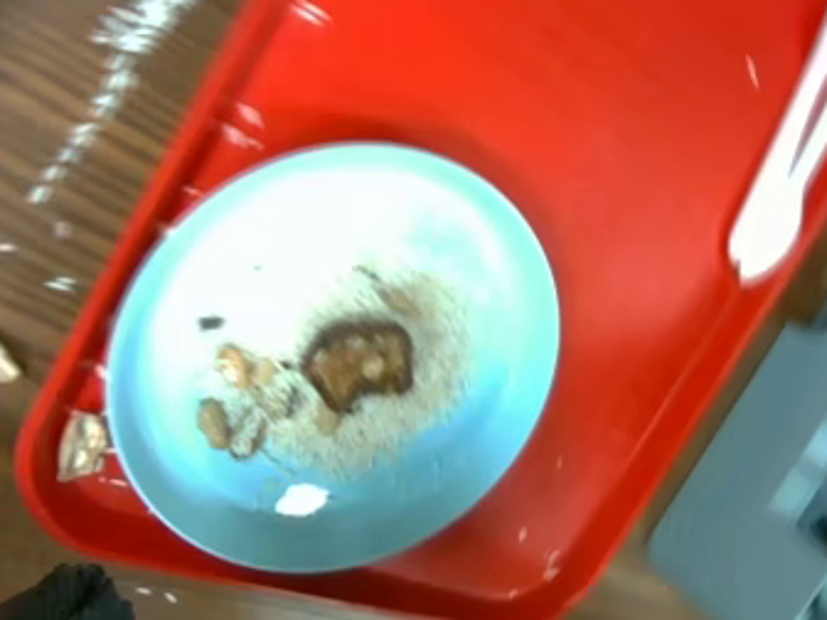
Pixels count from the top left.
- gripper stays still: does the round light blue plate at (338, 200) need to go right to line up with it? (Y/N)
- Y
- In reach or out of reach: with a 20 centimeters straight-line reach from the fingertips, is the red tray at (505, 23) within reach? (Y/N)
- N
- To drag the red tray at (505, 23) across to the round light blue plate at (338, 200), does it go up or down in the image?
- down
